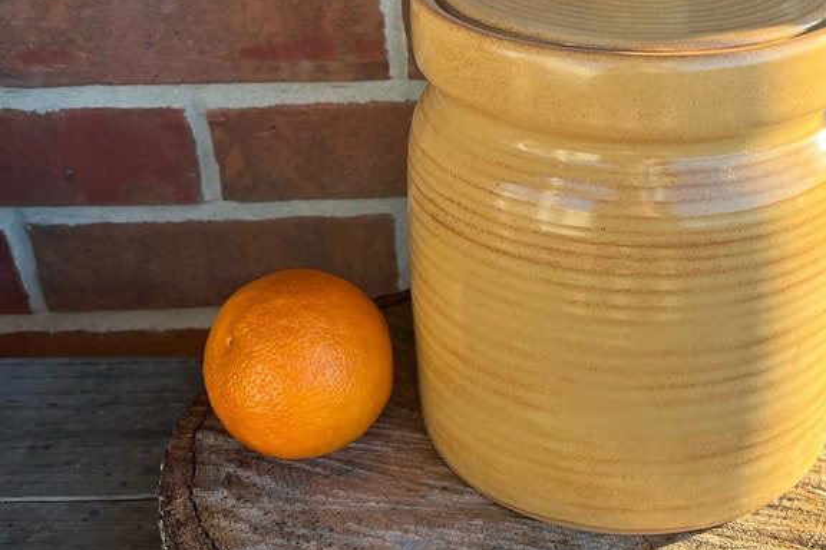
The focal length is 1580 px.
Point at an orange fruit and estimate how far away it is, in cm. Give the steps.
Position in the image: (298, 364)
Edge pixels: (231, 436), (363, 292)
Span in the image = √((363 - 231)² + (436 - 292)²) = 195 px
Physical span ≈ 7.8 cm
Distance = focal length · physical span / span in the image = 1580 · 7.8 / 195 = 63.2 cm
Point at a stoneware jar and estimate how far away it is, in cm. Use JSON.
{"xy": [631, 214], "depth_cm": 55.8}
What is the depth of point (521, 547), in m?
0.607
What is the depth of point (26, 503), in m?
0.688
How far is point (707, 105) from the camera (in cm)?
54.4
